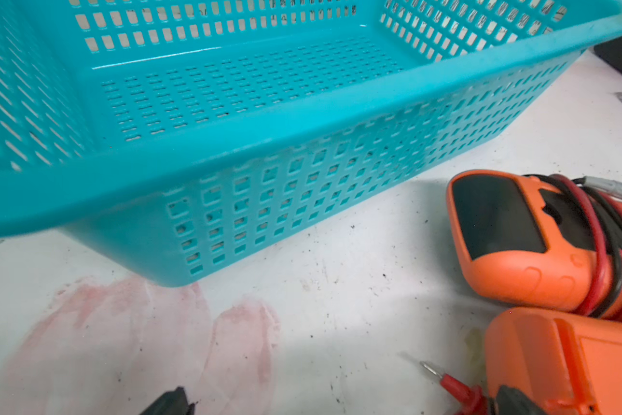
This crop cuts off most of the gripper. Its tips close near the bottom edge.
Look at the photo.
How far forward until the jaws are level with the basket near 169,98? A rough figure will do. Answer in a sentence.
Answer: For the fingertips to be even with the basket near 169,98, the arm must advance 193mm.
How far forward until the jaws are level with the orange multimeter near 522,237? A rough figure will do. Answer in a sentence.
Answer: For the fingertips to be even with the orange multimeter near 522,237, the arm must advance 75mm.
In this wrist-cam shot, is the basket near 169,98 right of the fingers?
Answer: No.
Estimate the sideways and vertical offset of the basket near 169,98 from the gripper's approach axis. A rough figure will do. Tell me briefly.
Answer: Move the gripper 128mm left and 57mm up.
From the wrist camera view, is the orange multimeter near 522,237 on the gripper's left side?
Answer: No.
